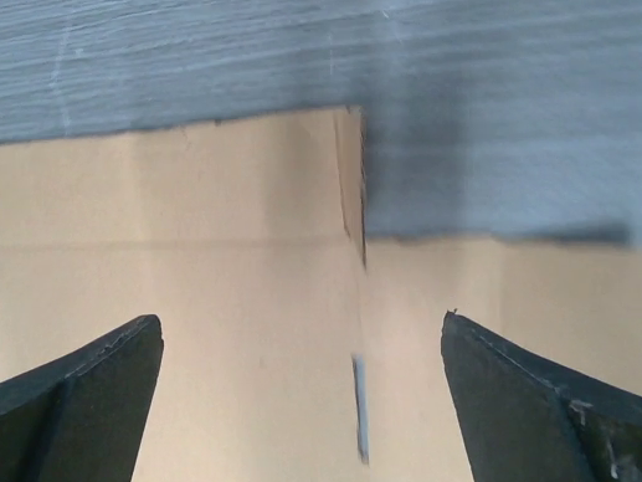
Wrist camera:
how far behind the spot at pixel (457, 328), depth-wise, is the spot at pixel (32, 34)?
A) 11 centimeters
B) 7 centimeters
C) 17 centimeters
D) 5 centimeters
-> A
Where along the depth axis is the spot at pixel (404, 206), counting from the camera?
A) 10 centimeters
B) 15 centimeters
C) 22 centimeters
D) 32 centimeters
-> C
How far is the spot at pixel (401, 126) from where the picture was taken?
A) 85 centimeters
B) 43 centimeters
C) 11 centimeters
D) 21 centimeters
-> D
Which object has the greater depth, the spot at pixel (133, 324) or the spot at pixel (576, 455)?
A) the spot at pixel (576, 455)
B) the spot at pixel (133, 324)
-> B
